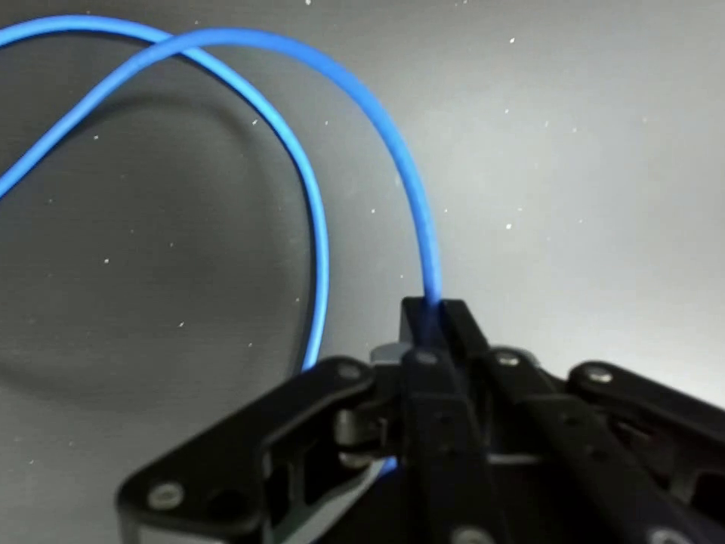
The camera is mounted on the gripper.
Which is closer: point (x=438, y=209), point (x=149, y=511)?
Looks like point (x=149, y=511).
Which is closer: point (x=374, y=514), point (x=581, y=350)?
Looks like point (x=374, y=514).
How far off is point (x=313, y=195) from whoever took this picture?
26.5 cm.
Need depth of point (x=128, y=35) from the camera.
I'd say 24.6 cm.
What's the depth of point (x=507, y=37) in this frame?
Around 27.3 cm.
